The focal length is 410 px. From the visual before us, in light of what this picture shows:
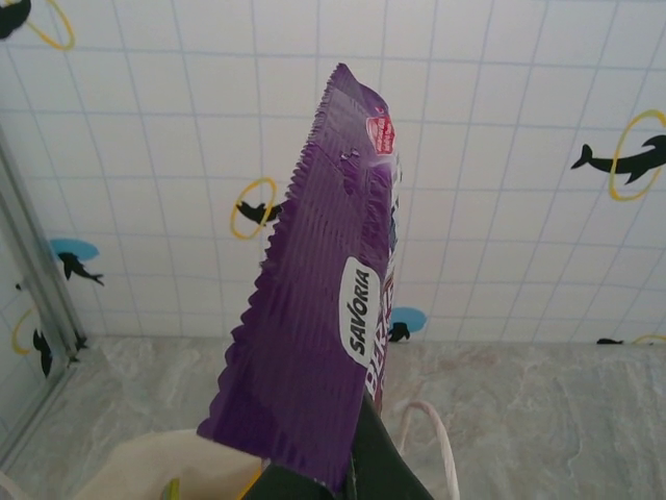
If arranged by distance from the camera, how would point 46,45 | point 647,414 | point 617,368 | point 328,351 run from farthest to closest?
1. point 617,368
2. point 647,414
3. point 46,45
4. point 328,351

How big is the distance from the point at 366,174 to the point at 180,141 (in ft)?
1.60

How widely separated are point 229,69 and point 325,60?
0.12 m

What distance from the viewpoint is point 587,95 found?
510 mm

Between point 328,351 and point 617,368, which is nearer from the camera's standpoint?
point 328,351

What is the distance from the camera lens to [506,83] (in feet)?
1.65

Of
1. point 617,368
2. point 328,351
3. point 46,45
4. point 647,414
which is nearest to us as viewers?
point 328,351

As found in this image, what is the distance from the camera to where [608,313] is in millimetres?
705

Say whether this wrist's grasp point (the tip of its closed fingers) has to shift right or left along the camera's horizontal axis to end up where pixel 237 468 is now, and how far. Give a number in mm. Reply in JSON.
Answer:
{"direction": "left", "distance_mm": 73}

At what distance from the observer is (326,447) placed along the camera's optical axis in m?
0.06

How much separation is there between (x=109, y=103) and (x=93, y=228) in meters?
0.20

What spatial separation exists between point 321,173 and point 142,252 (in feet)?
2.00

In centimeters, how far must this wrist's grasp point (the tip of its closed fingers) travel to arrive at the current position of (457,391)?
58.7

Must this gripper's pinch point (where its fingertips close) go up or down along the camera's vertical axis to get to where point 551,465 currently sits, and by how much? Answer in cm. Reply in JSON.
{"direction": "down", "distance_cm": 24.4}

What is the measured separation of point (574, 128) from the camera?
532 mm

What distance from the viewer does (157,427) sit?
55.4cm

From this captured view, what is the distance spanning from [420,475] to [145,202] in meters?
0.52

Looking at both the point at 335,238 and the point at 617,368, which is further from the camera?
the point at 617,368

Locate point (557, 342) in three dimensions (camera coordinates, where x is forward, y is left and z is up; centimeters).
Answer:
(73.2, -40.8, -16.3)

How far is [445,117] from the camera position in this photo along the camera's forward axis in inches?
20.60

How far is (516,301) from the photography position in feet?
2.26

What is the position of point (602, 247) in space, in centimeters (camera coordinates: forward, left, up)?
(63.3, -42.4, 0.7)

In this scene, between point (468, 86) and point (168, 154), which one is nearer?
point (468, 86)

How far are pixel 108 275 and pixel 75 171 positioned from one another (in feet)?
0.58

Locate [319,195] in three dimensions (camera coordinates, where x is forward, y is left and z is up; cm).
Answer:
(8.9, 0.3, 1.2)

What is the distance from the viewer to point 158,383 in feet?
2.02

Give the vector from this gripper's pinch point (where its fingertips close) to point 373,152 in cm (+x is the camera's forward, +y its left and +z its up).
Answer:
(2.4, -1.1, 6.2)
